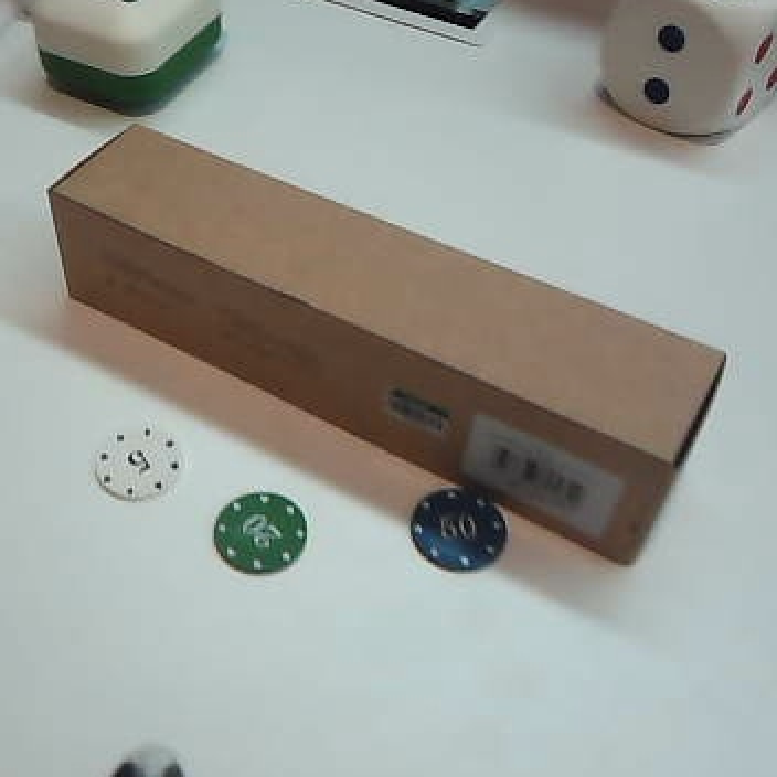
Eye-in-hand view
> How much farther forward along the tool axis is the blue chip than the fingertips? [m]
About 0.258 m.
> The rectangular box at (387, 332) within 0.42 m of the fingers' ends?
Yes
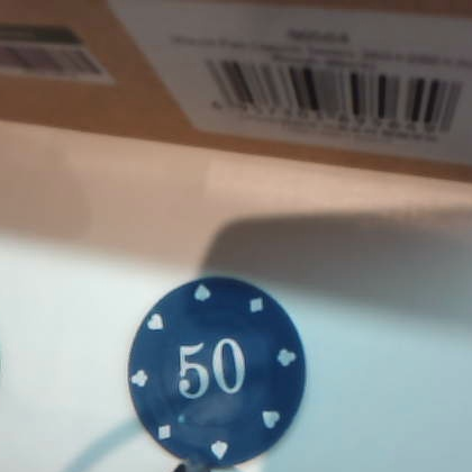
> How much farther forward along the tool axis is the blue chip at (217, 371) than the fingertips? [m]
About 0.018 m.
